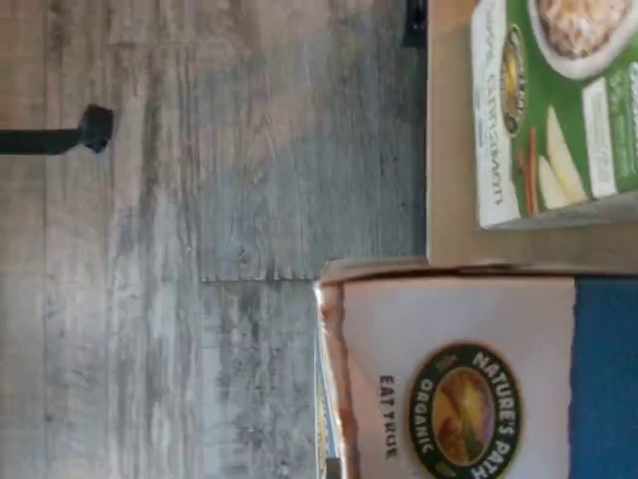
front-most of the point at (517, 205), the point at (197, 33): the point at (517, 205)
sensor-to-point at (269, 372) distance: 43.9 centimeters
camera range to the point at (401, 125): 44.4 centimeters
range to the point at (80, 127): 45.3 centimeters
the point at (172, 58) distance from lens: 45.2 centimeters
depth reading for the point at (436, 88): 36.4 centimeters
